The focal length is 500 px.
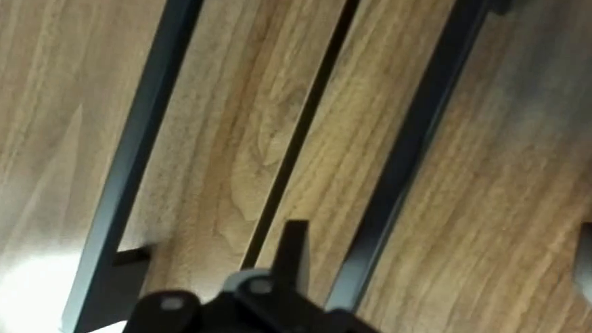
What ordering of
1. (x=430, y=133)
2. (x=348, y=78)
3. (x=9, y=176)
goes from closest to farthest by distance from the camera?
1. (x=430, y=133)
2. (x=348, y=78)
3. (x=9, y=176)

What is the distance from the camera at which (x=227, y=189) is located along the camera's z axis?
0.730ft

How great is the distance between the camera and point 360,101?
0.196 meters

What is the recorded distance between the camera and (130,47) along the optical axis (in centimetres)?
24.7

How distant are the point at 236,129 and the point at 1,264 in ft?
0.534

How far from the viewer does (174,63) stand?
200mm

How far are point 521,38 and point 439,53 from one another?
1.61 inches

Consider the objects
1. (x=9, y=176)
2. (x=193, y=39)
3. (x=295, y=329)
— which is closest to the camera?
(x=295, y=329)

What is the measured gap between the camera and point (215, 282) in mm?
225

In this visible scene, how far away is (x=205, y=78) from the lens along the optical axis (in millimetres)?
228

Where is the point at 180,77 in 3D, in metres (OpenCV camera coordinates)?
(-0.052, -0.040, 0.234)

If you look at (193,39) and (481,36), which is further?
(193,39)

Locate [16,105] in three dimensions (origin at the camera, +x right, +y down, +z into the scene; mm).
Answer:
(-146, -32, 279)

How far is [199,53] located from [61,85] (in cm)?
8.3

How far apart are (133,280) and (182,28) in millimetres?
116

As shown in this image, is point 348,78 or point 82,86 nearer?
point 348,78

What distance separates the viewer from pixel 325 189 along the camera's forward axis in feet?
0.663

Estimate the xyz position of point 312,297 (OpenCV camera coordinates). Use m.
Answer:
(0.007, 0.054, 0.205)

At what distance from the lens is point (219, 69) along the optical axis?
0.225 m

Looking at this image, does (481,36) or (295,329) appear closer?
(295,329)

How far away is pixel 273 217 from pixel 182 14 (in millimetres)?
87

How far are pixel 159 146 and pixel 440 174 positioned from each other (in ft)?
0.429

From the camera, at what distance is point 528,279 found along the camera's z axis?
0.168 metres
